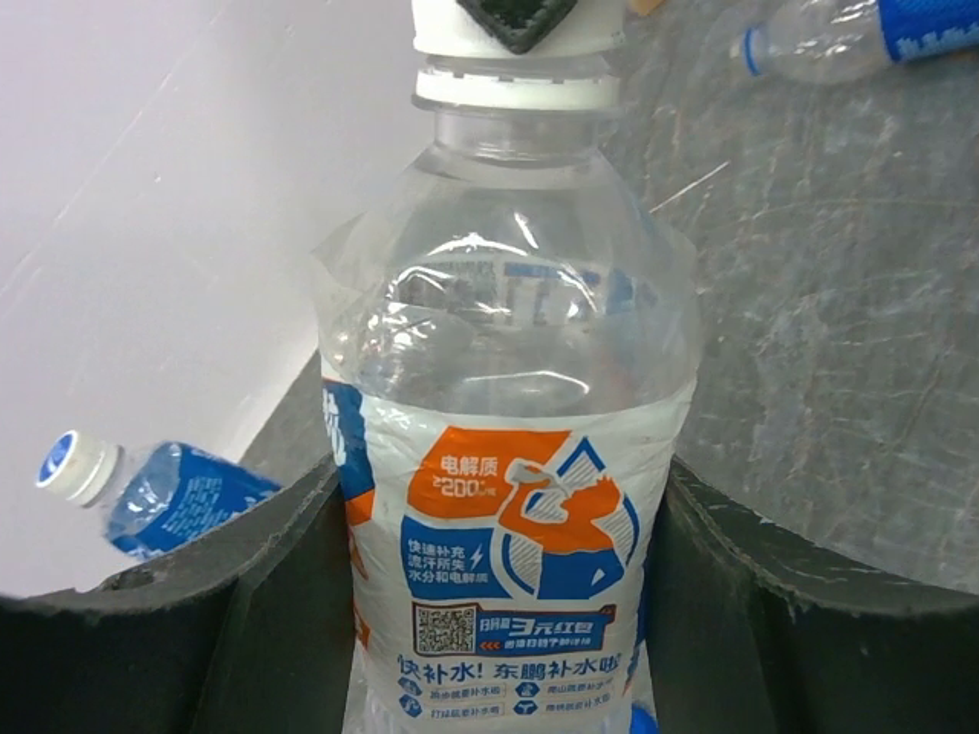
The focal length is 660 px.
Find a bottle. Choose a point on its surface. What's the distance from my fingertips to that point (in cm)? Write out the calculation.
Where the fingertips would meet: at (505, 451), depth: about 14.9 cm
Bottle: at (167, 490), depth: about 32.0 cm
Ahead = object depth - fingertip depth = 32.0 - 14.9 = 17.1 cm
Right of the fingertips: about -16.7 cm
Down from the fingertips: about 4.0 cm
Total distance = sqrt(ahead^2 + right^2 + down^2) = sqrt(17.1^2 + (-16.7)^2 + 4.0^2) = 24.2 cm
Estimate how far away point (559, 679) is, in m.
0.116
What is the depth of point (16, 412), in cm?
54.7
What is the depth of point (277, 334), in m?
0.659
